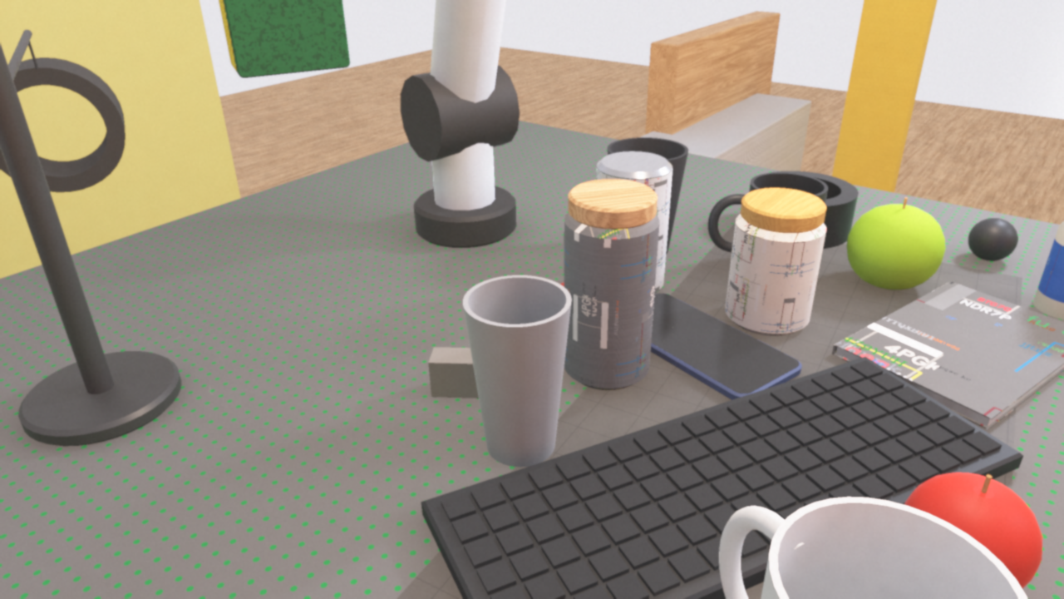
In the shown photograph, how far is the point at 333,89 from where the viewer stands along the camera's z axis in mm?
5008

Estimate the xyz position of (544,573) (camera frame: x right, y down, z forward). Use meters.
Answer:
(0.006, 0.145, 0.402)

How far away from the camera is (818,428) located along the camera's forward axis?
0.501 metres

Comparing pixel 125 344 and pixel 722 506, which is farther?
pixel 125 344

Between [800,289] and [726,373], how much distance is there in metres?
0.101

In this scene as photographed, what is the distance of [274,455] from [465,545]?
0.170 metres

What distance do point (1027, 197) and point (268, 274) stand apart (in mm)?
3321

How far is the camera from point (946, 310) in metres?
0.652

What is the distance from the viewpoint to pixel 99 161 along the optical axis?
65.0cm

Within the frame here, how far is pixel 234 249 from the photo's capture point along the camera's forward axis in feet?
2.651

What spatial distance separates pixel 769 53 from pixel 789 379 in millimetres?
2474

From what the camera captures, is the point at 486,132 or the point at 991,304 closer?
the point at 991,304

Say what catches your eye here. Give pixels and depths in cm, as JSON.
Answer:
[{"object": "phone", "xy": [716, 350], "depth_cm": 60.4}, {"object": "keyboard", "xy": [692, 483], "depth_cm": 45.7}]

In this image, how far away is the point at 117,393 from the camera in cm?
55.4

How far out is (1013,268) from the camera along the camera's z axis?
74.4 centimetres

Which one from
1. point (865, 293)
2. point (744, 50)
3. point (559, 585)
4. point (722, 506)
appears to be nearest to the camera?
point (559, 585)

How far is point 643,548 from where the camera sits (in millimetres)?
412

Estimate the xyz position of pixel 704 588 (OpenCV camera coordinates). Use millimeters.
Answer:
(89, 149, 392)
